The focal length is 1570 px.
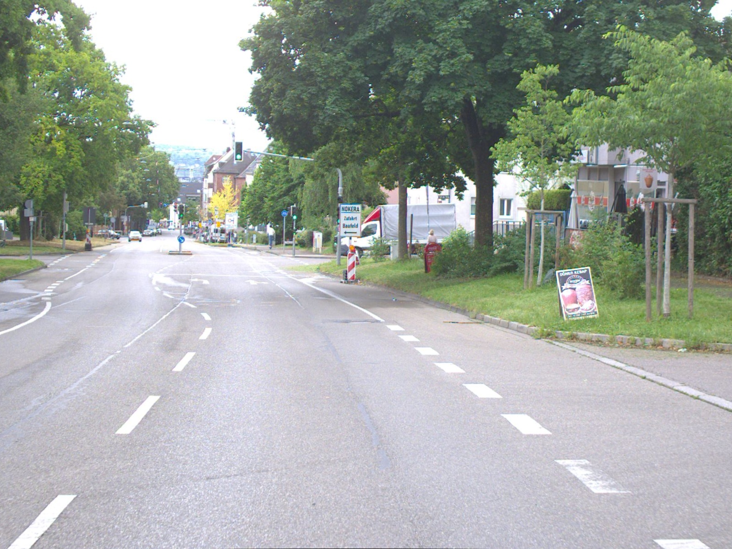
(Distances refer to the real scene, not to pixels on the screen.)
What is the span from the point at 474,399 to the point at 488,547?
295 inches

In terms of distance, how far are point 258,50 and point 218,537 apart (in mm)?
36019

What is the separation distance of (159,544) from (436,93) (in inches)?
1361

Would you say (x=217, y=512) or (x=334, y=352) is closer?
(x=217, y=512)

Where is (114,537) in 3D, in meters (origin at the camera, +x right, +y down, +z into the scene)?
(-1.34, 1.39, 8.33)

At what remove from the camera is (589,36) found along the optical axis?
42953mm

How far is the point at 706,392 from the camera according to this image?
15.9m

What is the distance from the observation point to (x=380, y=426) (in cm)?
1342

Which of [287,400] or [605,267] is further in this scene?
[605,267]

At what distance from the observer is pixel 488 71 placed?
42064mm

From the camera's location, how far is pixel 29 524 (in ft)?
28.5

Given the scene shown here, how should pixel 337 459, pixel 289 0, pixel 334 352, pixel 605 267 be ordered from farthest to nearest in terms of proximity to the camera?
pixel 289 0
pixel 605 267
pixel 334 352
pixel 337 459

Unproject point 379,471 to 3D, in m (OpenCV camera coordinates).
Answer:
(0.09, 1.35, 10.80)

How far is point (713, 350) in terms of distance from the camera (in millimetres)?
21293

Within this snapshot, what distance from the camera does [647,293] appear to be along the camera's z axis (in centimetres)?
2905

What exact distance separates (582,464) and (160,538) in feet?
12.6

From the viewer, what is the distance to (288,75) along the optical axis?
141ft

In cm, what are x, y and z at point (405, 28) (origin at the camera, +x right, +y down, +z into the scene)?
(111, -692, 4433)

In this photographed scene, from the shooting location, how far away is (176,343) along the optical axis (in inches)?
914

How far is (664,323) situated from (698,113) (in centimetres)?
323

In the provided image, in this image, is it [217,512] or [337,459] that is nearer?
[217,512]

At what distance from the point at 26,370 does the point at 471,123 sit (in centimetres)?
3295

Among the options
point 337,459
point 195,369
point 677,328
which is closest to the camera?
point 337,459
